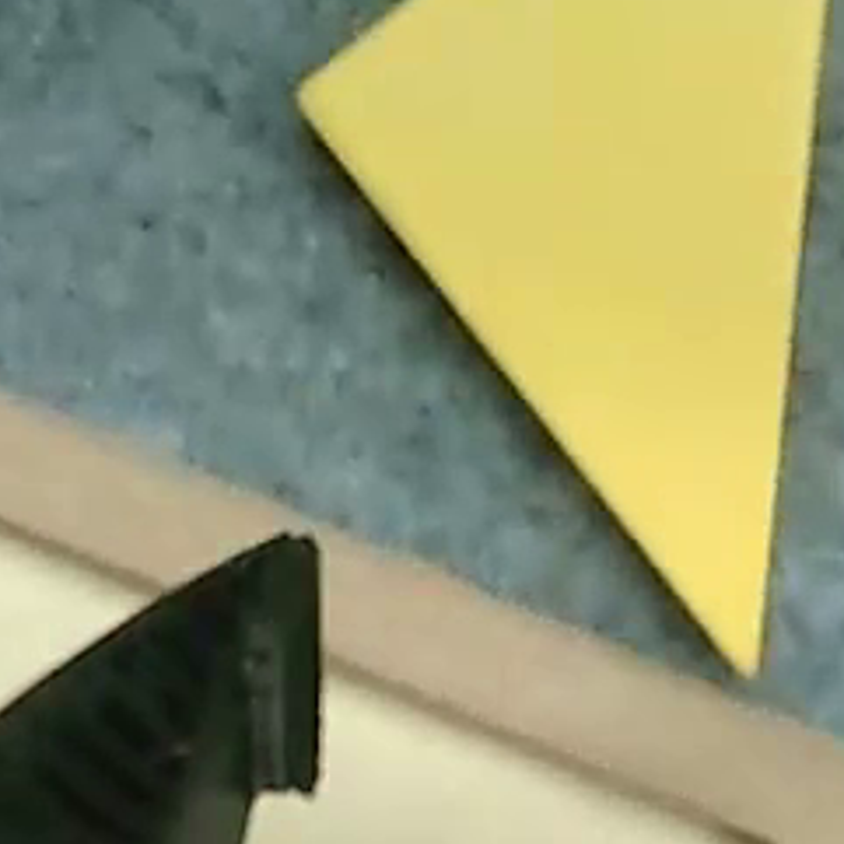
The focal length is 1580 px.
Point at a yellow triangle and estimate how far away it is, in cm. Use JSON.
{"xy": [576, 120], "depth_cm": 15.4}
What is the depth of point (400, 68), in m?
0.154
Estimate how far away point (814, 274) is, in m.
0.157
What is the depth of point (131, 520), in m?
0.151
